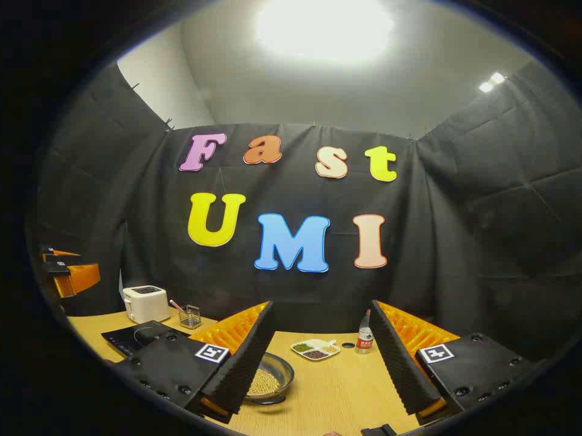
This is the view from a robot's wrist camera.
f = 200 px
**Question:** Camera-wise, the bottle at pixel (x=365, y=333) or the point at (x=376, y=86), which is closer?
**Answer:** the bottle at pixel (x=365, y=333)

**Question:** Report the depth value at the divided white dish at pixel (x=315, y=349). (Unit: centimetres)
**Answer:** 58.6 cm

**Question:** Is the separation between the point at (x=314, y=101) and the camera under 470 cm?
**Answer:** yes

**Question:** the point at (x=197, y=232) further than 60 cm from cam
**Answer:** yes

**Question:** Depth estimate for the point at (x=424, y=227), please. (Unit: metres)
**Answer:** 0.846 m

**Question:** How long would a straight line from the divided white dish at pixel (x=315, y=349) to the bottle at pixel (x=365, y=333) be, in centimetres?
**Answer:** 21.2 cm

